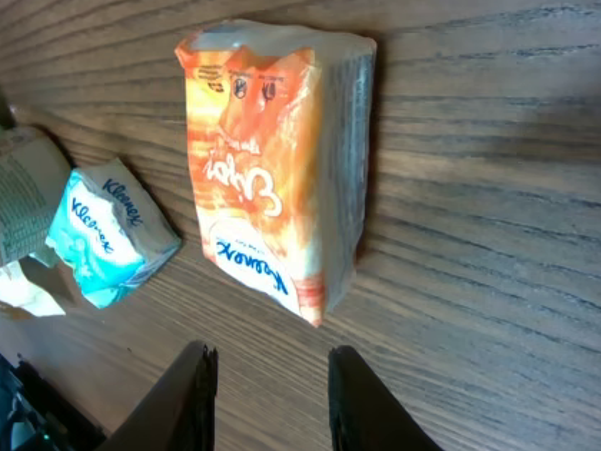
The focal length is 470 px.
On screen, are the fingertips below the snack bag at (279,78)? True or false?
True.
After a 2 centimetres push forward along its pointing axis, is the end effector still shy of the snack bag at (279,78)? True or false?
true
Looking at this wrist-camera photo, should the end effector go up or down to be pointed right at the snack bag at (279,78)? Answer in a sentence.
To point right at the snack bag at (279,78), the image-frame shift for the gripper is up.
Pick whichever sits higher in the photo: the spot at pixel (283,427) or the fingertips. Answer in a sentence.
In the photo, the fingertips appear higher than the spot at pixel (283,427).
